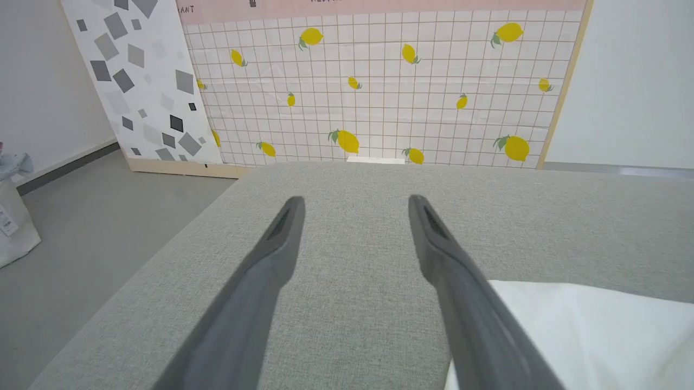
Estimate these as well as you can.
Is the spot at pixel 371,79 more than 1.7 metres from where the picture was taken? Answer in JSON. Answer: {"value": false}
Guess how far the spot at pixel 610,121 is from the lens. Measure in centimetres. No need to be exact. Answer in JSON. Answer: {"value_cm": 95}
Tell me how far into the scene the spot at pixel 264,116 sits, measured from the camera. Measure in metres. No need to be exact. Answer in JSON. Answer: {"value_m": 1.04}
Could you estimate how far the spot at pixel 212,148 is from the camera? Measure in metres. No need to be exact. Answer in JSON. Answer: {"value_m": 1.17}
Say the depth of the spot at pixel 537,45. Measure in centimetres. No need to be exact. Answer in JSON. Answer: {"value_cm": 75}
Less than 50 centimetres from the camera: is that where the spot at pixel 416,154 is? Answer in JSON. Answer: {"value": false}
